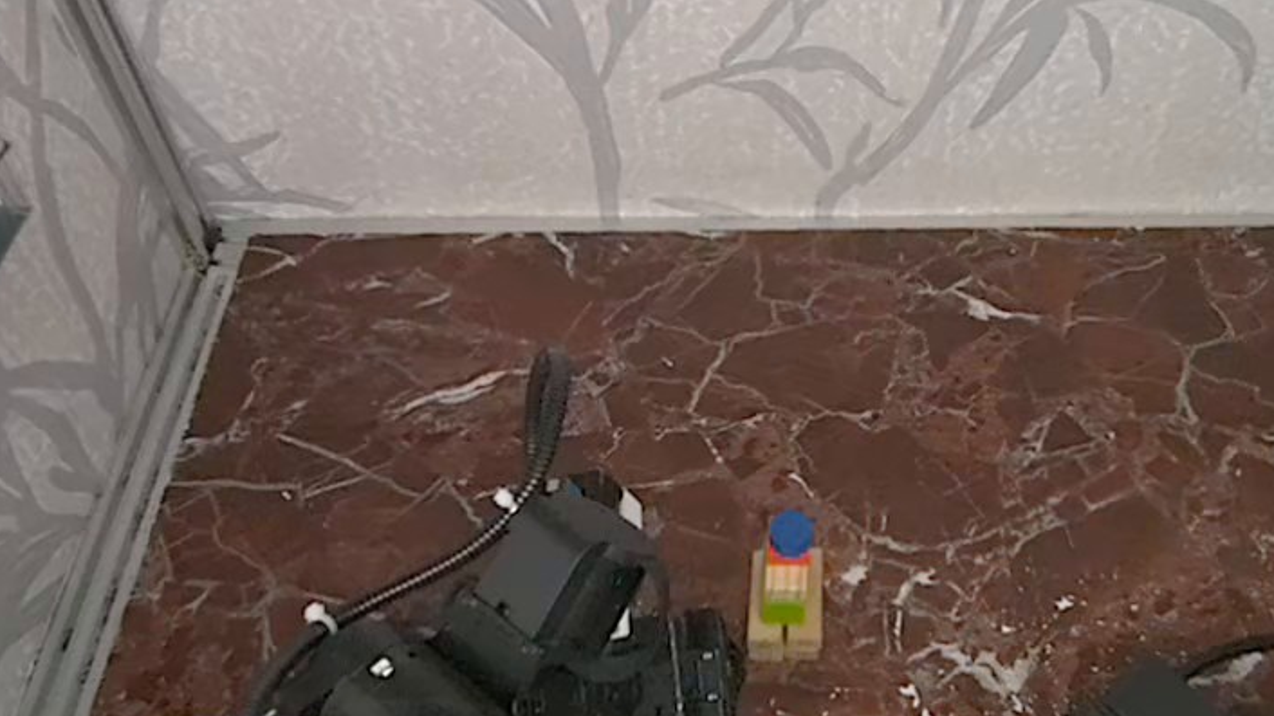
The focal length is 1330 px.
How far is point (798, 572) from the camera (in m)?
0.927
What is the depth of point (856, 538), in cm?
102.7
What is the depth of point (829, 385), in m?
1.130
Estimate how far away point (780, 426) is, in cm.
110.0
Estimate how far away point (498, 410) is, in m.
1.111
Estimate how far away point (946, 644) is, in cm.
97.3
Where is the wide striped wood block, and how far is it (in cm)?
(787, 581), 92.2 cm
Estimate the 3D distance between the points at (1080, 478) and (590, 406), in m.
0.406
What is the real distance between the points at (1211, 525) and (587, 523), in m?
0.612
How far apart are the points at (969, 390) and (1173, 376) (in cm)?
17.7
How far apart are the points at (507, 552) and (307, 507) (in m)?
0.528
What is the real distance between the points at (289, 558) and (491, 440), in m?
0.179
